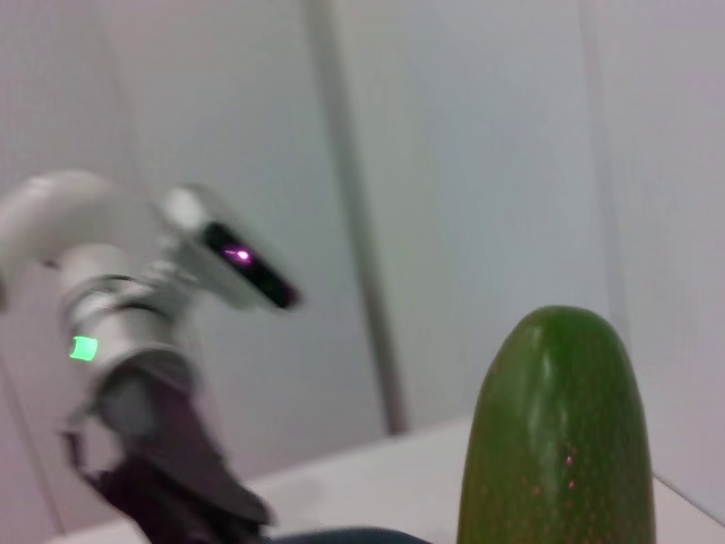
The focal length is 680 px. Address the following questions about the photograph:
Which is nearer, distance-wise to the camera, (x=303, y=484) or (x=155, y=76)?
(x=303, y=484)

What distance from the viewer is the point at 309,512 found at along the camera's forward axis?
2.413ft

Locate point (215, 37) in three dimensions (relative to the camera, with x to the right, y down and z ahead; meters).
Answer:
(-0.280, -0.430, 1.256)

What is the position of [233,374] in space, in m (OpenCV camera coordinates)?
(-0.293, 0.216, 1.477)

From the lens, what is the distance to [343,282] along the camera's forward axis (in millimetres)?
1408

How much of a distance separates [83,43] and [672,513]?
1.194 meters

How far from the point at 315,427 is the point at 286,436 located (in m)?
0.069

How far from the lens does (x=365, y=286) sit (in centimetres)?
140.9

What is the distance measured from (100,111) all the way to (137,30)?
16.7 cm

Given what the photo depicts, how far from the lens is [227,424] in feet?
4.941

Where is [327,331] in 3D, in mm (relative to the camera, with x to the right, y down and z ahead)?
(-89, 121, 1444)

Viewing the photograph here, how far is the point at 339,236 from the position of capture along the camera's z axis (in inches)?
54.19

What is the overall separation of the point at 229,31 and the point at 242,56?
0.048 metres

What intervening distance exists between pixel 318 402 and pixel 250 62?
716mm

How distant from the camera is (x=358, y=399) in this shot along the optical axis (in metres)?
1.492

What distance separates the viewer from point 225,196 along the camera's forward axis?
4.435 feet

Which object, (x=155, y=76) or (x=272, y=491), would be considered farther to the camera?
(x=155, y=76)

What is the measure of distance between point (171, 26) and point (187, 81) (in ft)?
0.315

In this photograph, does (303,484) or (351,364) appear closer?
(303,484)

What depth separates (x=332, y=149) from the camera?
1.323 meters

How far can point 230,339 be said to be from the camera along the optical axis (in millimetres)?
1452
